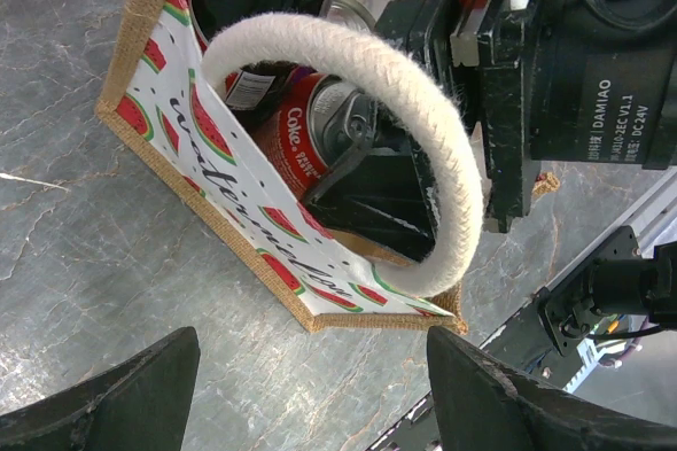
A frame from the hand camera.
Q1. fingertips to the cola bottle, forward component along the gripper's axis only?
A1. About 12.0 cm

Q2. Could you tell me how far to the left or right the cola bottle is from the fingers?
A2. Left: 2.6 cm

